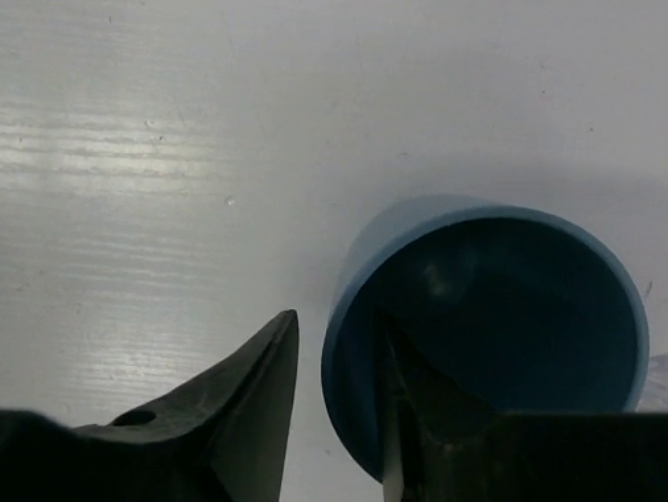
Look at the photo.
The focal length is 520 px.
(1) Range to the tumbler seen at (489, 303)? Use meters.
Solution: around 0.191 m
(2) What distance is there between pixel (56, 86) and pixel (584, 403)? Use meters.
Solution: around 0.211 m
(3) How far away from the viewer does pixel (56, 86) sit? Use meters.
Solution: around 0.200 m
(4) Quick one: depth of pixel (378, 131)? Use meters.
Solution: around 0.215 m
